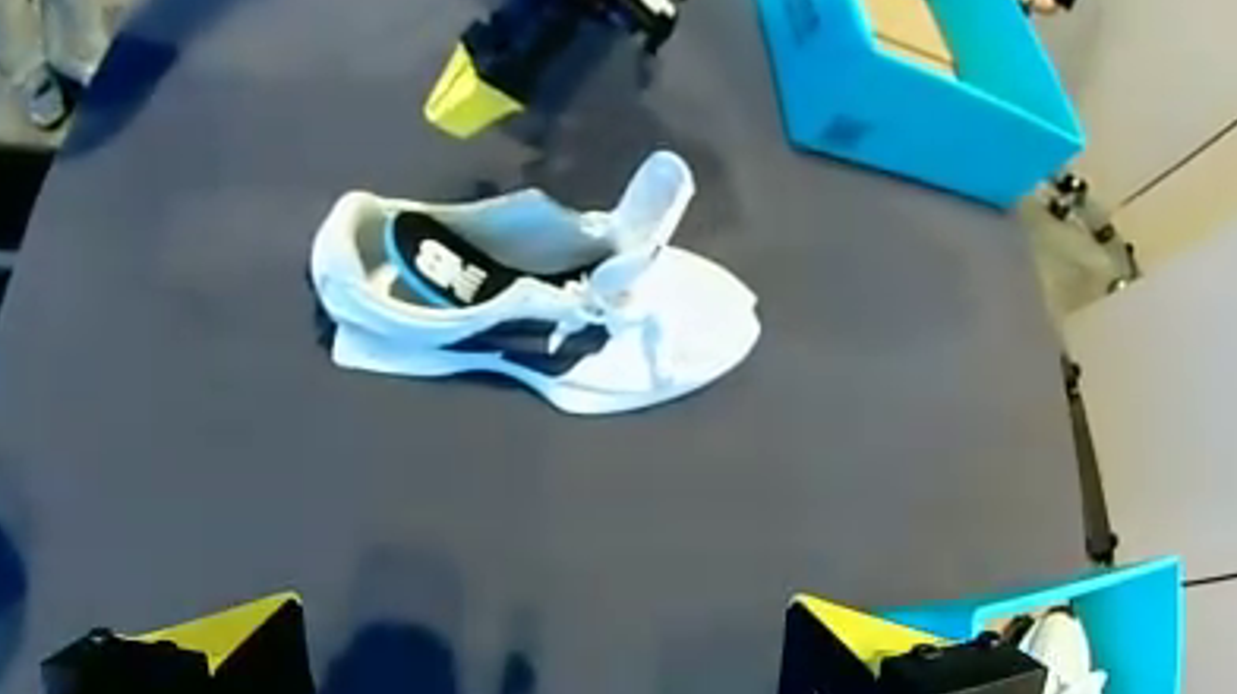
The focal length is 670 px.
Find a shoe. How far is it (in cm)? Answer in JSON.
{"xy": [563, 301], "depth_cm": 36.2}
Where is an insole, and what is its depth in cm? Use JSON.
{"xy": [446, 266], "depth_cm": 37.5}
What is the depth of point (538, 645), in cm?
39.0
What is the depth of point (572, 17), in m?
0.240
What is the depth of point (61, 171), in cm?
42.4
